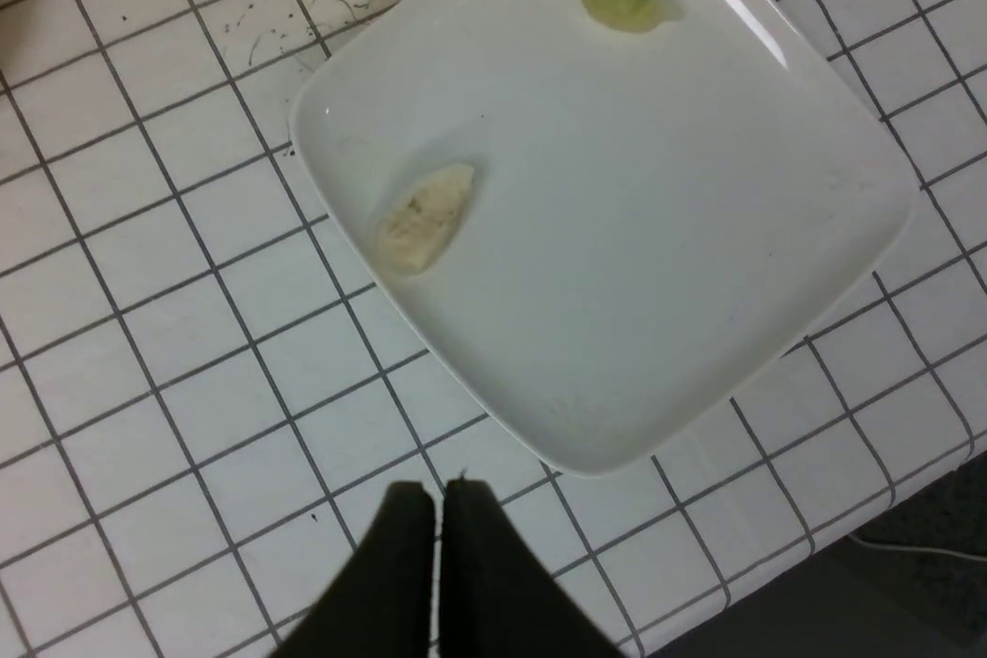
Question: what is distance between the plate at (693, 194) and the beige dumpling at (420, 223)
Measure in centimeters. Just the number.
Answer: 13.8

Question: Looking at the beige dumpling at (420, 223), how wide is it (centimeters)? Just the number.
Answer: 2.9

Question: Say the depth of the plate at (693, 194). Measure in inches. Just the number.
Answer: 16.1

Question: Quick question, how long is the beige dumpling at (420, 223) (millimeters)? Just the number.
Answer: 57

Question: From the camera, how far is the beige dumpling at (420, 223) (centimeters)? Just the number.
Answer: 37.4

